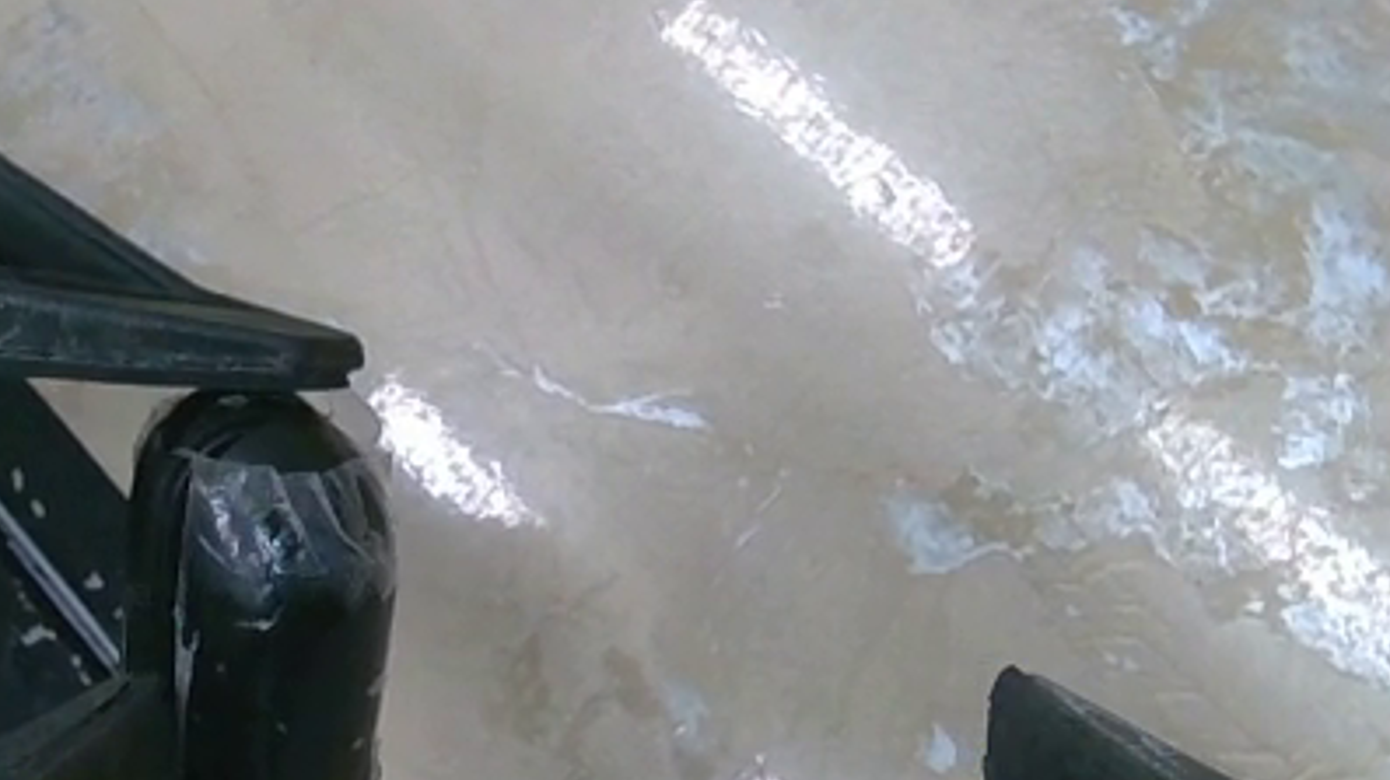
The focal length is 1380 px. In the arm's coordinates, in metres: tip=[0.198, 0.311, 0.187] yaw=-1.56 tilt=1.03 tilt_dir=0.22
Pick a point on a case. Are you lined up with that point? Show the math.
Case: pixel (257, 673)
Spot straight below the gripper: (837, 703)
Error right in the image ≈ -0.033 m
Error up in the image ≈ 0.002 m
Image right, in the arm's axes = (cos(yaw), sin(yaw)) = (cos(-1.56), sin(-1.56)) = (0.011, -1.000)
Image up, in the arm's axes = (-sin(yaw), cos(yaw)) = (1.000, 0.011)
Move = error right · image right + error up · image up = -0.033 · (0.011, -1.000) + 0.002 · (1.000, 0.011) = (0.002, 0.033) m
New position = tip + move = (0.198, 0.311) + (0.002, 0.033) = (0.200, 0.344) m
Length of the move = √(0.002² + 0.033²) = 0.033 m
Lined up (within 0.02 m)? 0.033 ≥ 0.02, so no
